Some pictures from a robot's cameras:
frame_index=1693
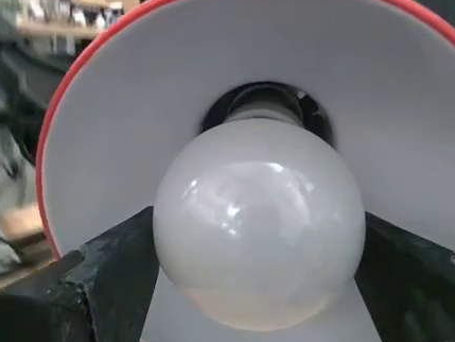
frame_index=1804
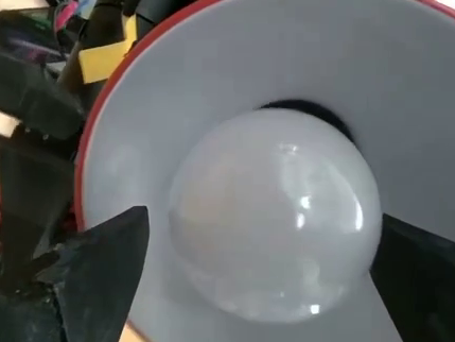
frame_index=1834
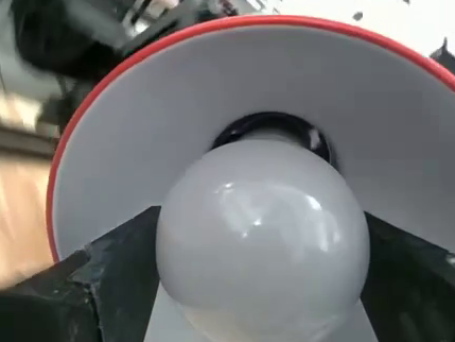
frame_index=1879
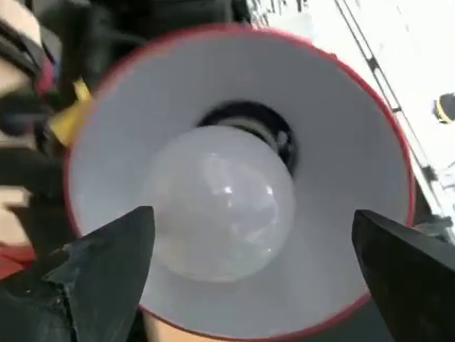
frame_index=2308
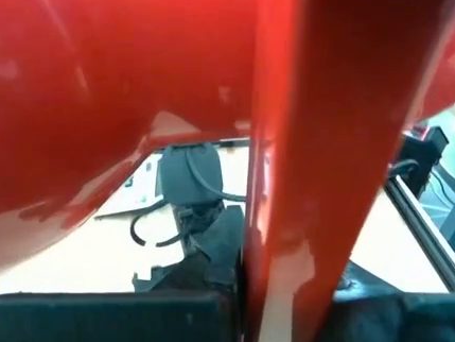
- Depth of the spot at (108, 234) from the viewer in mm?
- Approximately 469mm.
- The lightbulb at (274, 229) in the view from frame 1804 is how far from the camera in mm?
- Approximately 88mm.
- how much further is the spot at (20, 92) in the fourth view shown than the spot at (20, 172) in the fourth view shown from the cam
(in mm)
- Approximately 394mm.
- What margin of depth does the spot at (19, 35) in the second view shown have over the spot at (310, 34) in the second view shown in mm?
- Approximately 400mm.
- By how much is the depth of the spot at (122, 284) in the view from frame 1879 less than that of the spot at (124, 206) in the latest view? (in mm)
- 413mm.
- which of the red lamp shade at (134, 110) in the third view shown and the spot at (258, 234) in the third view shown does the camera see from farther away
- The red lamp shade at (134, 110) in the third view shown.
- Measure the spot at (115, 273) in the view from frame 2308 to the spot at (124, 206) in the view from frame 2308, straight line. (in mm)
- Approximately 100mm.
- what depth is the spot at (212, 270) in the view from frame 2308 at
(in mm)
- Approximately 66mm.
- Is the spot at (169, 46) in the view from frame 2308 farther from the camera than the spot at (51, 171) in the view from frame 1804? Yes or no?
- No.
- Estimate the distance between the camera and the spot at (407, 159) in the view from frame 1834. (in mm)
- Approximately 109mm.
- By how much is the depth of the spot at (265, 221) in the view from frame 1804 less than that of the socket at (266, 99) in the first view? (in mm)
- 27mm.
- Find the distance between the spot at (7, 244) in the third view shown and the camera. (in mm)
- Approximately 496mm.
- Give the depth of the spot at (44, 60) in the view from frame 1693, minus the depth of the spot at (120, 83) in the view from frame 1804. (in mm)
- 209mm.
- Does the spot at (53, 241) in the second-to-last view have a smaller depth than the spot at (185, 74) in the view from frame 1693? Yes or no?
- No.
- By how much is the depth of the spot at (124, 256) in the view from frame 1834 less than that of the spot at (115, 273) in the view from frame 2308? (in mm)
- 358mm.
